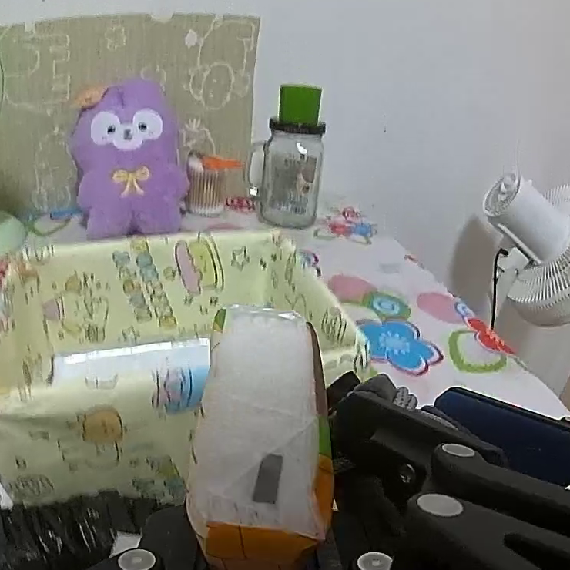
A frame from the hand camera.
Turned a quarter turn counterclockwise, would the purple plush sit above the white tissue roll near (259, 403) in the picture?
no

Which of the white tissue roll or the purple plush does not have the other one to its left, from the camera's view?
the purple plush

